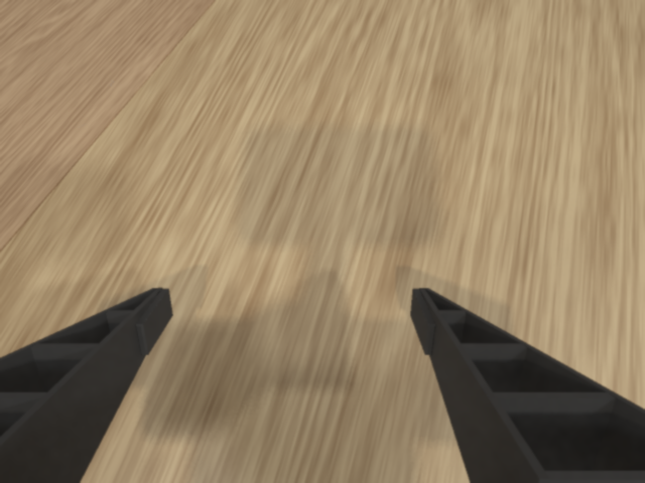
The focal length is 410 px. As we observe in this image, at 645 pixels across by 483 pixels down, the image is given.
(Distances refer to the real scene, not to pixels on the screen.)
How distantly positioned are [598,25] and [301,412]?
27.3cm

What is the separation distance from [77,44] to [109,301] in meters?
0.165

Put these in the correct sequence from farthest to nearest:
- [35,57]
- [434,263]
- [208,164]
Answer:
[35,57]
[208,164]
[434,263]

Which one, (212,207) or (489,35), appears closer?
(212,207)

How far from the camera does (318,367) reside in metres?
0.165

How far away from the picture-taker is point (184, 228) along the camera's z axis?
192mm

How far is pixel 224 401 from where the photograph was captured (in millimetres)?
160

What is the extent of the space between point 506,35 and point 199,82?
0.592 feet

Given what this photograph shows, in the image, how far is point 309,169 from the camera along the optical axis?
0.205 meters

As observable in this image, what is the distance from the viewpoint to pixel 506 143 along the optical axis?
209 millimetres

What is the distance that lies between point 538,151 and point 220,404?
19.0 centimetres

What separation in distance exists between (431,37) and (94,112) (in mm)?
195

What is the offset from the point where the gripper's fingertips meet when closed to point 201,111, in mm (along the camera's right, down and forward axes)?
(-55, -90, 87)

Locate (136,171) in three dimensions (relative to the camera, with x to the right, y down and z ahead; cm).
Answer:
(-9.3, -3.5, 20.6)

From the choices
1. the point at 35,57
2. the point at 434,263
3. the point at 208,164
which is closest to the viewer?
the point at 434,263

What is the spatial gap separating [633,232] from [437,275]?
0.306 feet

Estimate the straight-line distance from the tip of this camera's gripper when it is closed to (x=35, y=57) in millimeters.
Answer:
227

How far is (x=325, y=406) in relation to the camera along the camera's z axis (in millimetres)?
159

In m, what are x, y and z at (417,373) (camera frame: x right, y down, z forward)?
(0.038, 0.053, 0.163)

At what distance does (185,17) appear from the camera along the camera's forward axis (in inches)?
9.89

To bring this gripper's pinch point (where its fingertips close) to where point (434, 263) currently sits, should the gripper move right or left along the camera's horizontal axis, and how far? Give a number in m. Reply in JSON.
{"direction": "right", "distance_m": 0.060}

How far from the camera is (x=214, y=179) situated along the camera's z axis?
203 mm

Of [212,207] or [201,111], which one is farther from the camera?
[201,111]

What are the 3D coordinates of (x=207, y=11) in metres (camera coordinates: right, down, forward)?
(-0.072, -0.143, 0.255)

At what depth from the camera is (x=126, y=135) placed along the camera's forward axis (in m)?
0.216

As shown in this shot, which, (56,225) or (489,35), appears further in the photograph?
(489,35)
